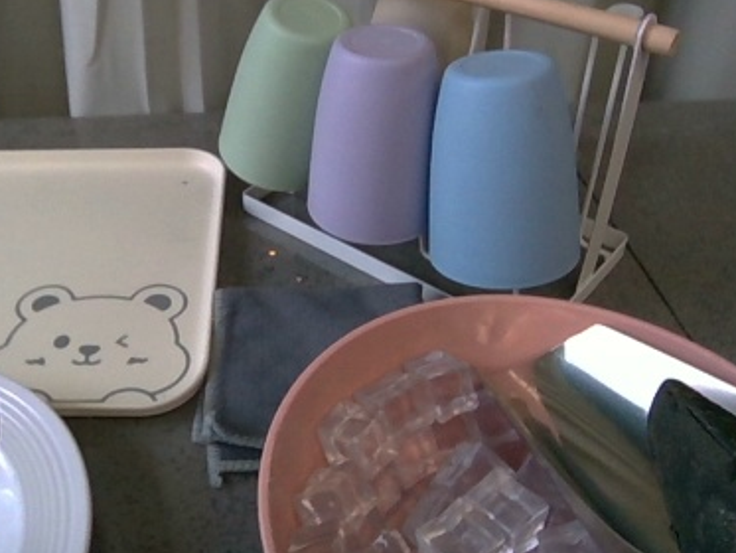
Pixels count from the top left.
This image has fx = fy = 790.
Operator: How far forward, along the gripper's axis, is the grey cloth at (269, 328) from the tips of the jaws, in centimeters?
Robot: 27.1
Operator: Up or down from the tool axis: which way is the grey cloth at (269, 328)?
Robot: down
